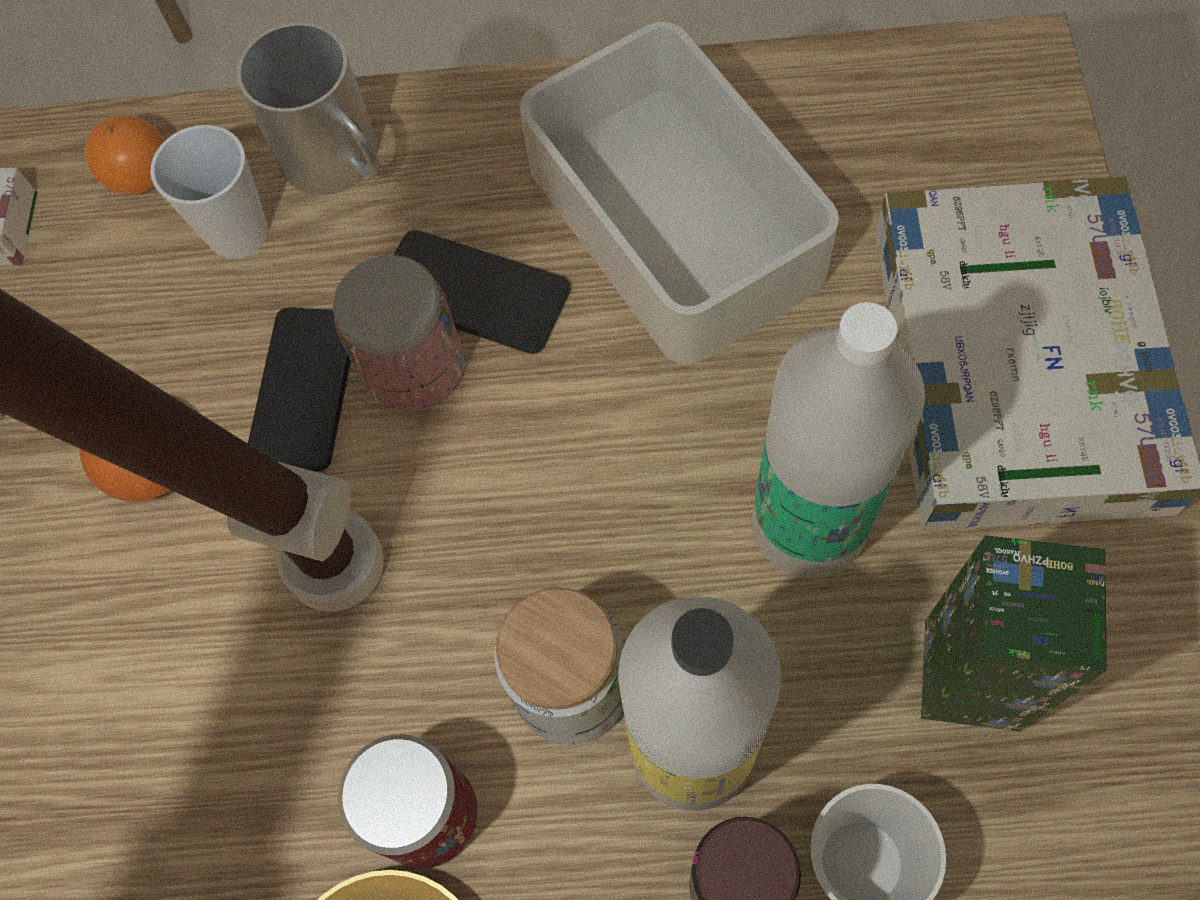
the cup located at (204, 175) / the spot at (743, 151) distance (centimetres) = 45.3
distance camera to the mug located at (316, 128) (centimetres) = 101.0
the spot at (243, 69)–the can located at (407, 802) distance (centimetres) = 60.3
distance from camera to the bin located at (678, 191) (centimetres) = 106.9
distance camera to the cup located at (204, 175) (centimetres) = 104.5
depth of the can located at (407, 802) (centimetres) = 77.6
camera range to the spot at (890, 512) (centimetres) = 94.9
